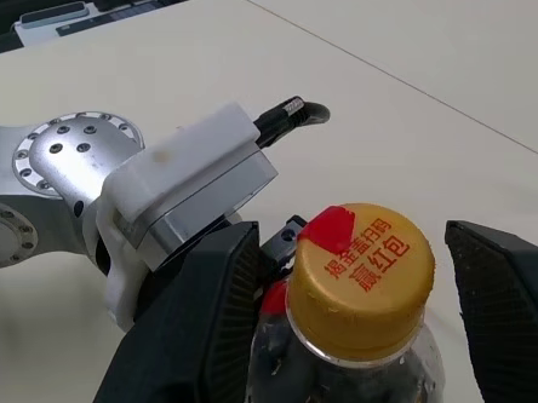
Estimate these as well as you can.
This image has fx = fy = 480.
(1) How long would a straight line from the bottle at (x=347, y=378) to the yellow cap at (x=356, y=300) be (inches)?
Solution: 1.2 in
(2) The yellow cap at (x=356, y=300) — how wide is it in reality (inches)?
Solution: Around 1.0 in, I'd say.
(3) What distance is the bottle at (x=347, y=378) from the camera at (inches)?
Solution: Close to 4.3 in.
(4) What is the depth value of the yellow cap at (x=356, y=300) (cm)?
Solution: It's roughly 8.9 cm from the lens.
